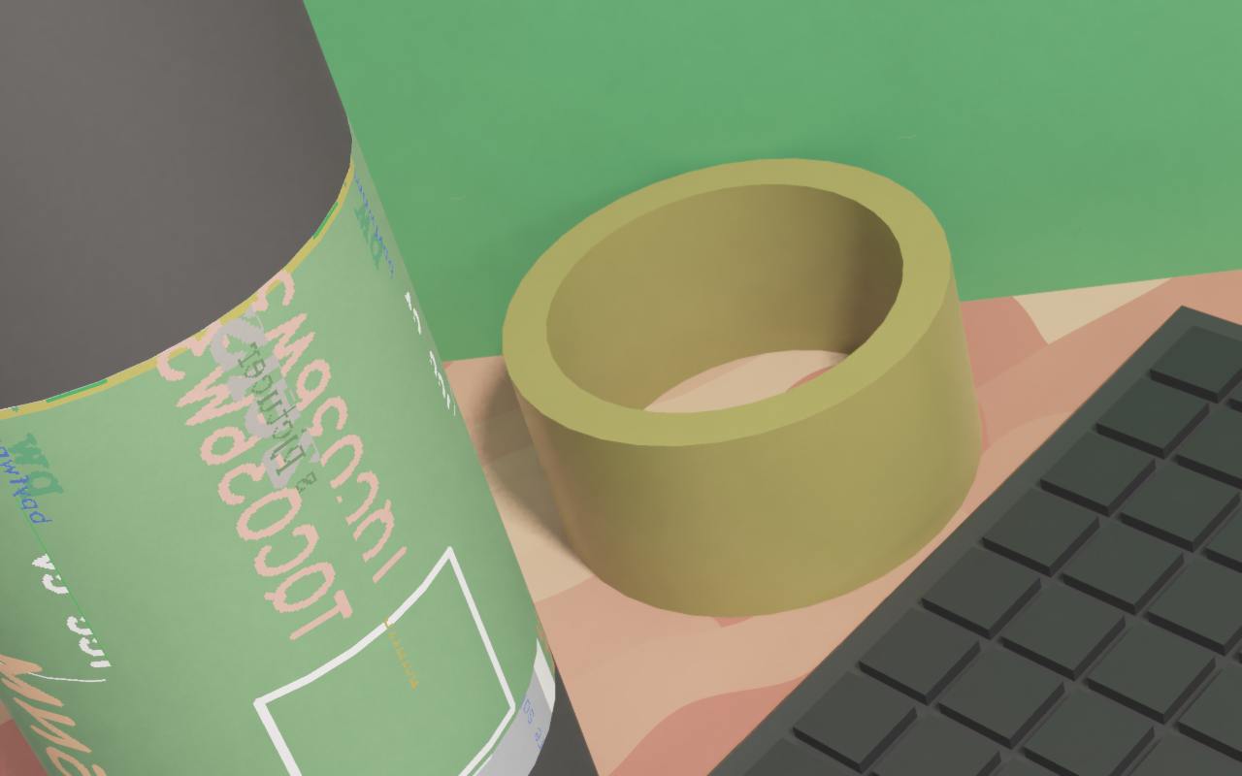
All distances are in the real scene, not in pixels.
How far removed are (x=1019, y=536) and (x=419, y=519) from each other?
0.454ft

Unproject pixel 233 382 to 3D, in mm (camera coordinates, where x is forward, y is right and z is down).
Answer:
(291, -53, -1)

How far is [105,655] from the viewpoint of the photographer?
1.023 ft

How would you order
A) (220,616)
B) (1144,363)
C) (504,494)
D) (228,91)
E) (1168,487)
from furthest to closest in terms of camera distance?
1. (504,494)
2. (1144,363)
3. (1168,487)
4. (220,616)
5. (228,91)

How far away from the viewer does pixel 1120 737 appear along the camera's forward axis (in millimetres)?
370

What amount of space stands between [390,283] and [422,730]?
0.073m

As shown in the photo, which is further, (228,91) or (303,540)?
(303,540)

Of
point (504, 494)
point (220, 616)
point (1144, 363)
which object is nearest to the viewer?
point (220, 616)

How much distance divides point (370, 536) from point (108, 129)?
0.265 feet

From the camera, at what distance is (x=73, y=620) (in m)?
0.308

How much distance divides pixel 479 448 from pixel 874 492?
11.4 cm

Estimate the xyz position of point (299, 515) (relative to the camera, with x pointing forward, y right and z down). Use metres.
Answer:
(0.307, -0.046, 0.018)

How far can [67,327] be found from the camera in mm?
276

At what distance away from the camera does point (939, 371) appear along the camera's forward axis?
16.83 inches

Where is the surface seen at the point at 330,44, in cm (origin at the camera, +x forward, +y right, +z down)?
(47.4, -6.5, -7.6)

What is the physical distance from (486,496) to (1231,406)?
0.538ft

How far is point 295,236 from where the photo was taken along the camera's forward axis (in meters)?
0.293

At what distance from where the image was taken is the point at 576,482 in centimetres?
43.6

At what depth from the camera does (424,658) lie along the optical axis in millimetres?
335

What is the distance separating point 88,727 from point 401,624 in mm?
50

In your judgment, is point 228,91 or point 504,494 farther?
point 504,494

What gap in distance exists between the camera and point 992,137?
47.0 cm

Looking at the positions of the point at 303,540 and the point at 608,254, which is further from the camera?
the point at 608,254
